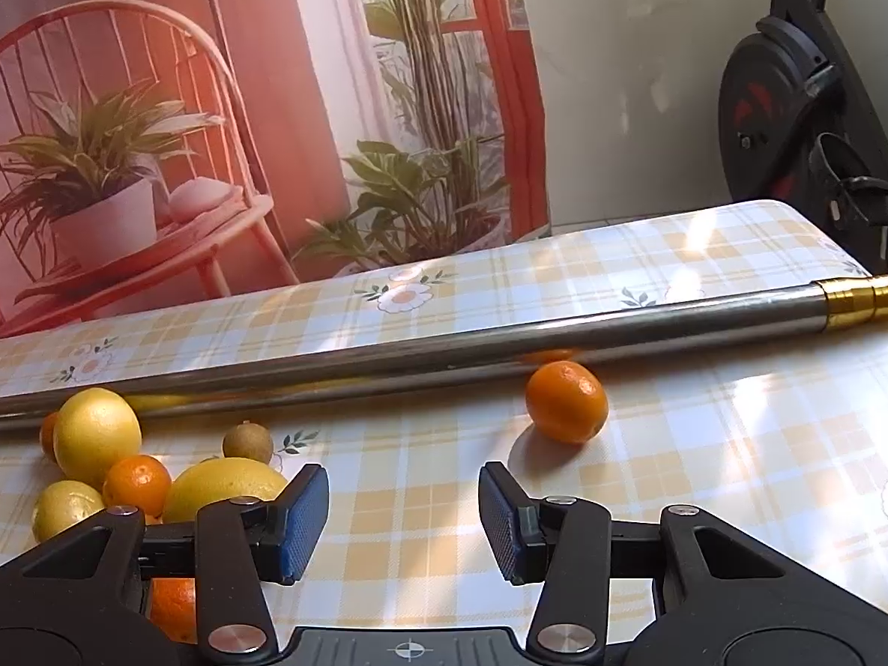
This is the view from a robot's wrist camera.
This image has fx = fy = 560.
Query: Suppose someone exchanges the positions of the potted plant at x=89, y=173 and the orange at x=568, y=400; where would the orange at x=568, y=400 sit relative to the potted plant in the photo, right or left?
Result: left
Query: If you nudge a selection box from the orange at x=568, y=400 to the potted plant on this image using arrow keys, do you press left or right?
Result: left
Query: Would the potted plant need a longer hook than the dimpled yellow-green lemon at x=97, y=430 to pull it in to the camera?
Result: yes
